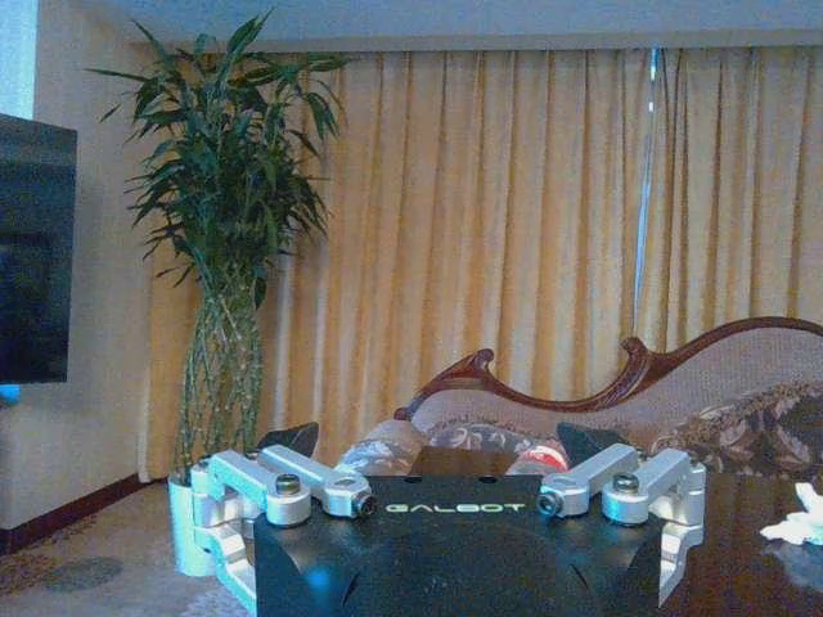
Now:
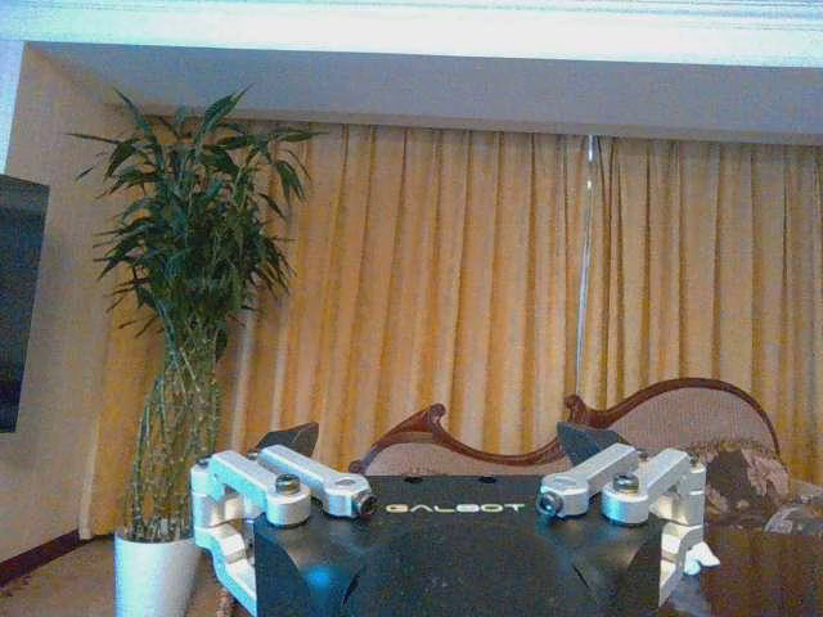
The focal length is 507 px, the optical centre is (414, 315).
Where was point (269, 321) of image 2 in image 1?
[308, 266]
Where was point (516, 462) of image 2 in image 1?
[569, 408]
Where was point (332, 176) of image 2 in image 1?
[367, 111]
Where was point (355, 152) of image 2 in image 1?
[391, 81]
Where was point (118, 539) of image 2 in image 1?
[172, 484]
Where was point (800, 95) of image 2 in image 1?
out of view
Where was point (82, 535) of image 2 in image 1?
[142, 478]
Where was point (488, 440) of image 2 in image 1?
[538, 385]
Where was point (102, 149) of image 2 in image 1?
[127, 88]
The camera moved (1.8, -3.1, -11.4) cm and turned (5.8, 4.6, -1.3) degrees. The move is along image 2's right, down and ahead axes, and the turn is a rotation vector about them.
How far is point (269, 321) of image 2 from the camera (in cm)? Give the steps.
Match in image 1: (308, 266)
Lens distortion: small
Corrected for the turn = (308, 266) rotated by (-5.8, -4.6, 1.3) degrees = (266, 314)
Disparity in y = 314 - 321 = -7 px, too small to triangulate
Estimated depth ~ 265.1 cm
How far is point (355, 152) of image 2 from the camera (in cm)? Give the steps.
Match in image 1: (391, 81)
Lens distortion: small
Corrected for the turn = (391, 81) rotated by (-5.8, -4.6, 1.3) degrees = (356, 139)
Disparity in y = 139 - 152 = -13 px
Pixels from centre = 139 - 315 = -176 px
Depth = (focal length * move down - pixels from centre * move ahead) / disparity = (507 * (-3.1) - (-176) * (-11.4)) / (-13) = (-1571.7 - 2006.4) / (-13) = -3578.1 / (-13) = 275.2 cm
